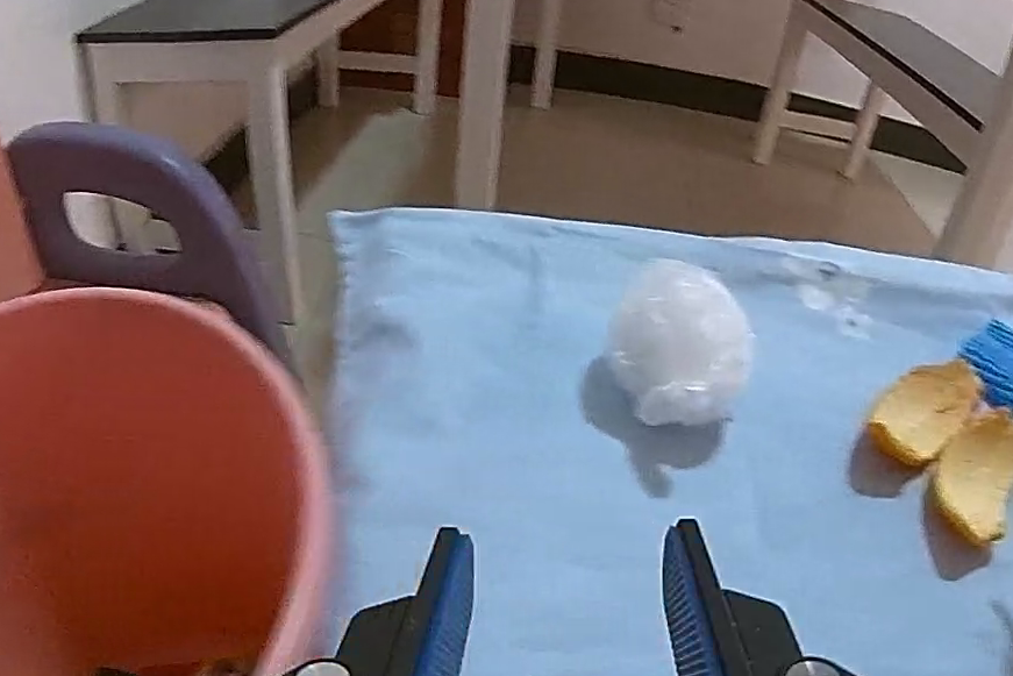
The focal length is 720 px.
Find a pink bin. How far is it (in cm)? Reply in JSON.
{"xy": [83, 478], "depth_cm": 27.1}
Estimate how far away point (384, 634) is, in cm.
9.1
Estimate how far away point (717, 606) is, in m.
0.094
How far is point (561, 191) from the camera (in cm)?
144.1
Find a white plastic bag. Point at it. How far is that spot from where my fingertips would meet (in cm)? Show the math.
Where the fingertips would meet: at (565, 550), depth ≈ 13.1 cm
White plastic bag: at (677, 332), depth ≈ 25.3 cm
Ahead = object depth - fingertip depth = 25.3 - 13.1 = 12.2 cm
Right of the fingertips ≈ 3.9 cm
Down from the fingertips ≈ -4.6 cm
Total distance = √(ahead² + right² + down²) = √(12.2² + 3.9² + (-4.6)²) = 13.6 cm
